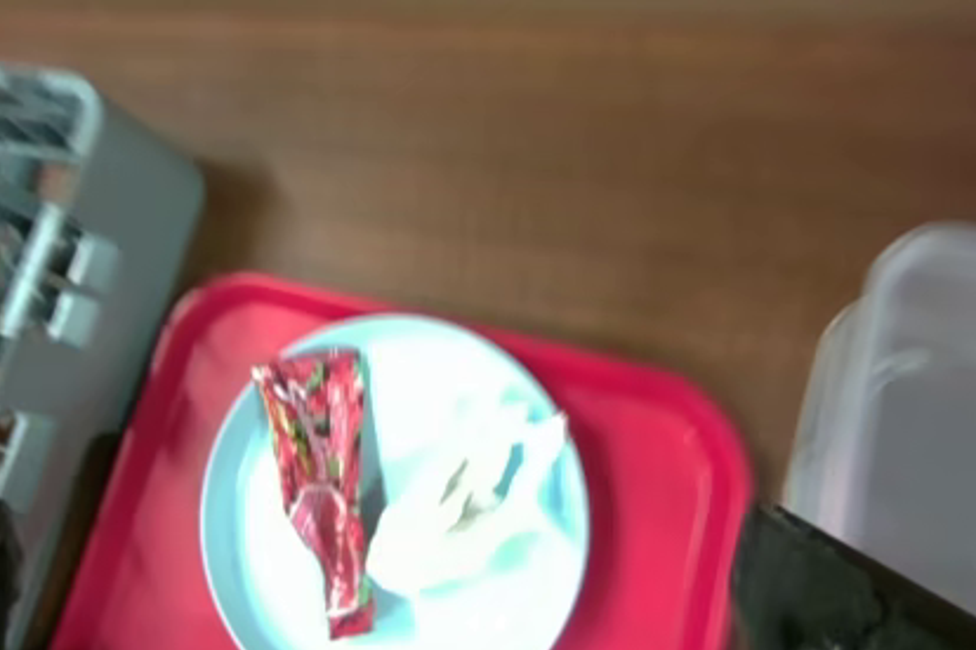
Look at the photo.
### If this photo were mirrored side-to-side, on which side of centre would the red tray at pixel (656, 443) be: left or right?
Left

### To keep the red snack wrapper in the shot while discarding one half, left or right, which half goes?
Right

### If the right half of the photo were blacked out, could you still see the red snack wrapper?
Yes

